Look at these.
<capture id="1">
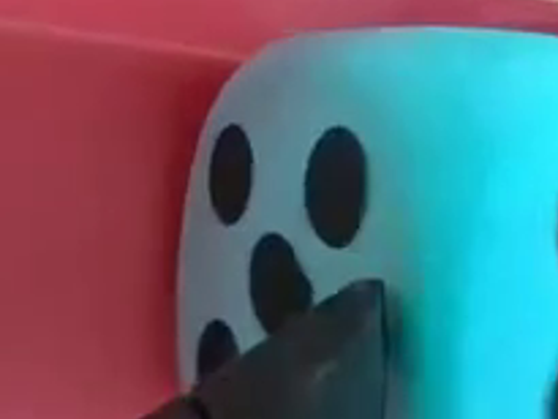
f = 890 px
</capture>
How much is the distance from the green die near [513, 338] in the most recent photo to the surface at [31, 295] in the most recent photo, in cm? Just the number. 9.3
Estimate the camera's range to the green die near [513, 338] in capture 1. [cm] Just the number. 10.9
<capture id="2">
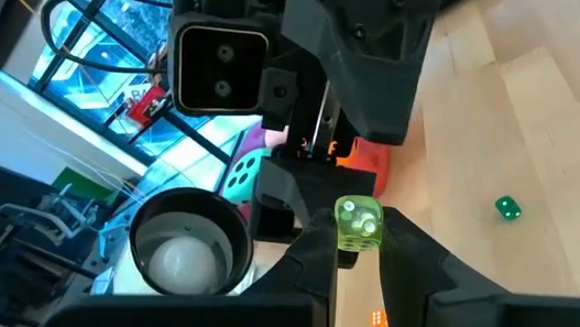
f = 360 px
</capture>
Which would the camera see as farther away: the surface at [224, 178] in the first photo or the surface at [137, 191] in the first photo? surface at [137, 191] in the first photo
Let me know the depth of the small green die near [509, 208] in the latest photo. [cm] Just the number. 27.9
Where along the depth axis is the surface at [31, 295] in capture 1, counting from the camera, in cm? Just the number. 17.0
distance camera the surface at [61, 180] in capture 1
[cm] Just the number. 17.0
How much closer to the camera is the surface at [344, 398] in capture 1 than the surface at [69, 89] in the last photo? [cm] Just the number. 357.2
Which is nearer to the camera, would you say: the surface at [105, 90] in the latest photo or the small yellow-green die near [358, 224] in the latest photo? small yellow-green die near [358, 224] in the latest photo
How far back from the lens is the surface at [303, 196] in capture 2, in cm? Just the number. 15.9
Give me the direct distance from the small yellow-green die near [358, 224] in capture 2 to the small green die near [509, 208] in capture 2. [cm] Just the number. 24.3
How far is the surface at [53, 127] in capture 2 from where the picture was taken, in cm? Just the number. 371.5
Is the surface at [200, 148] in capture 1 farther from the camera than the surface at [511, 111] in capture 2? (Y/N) N
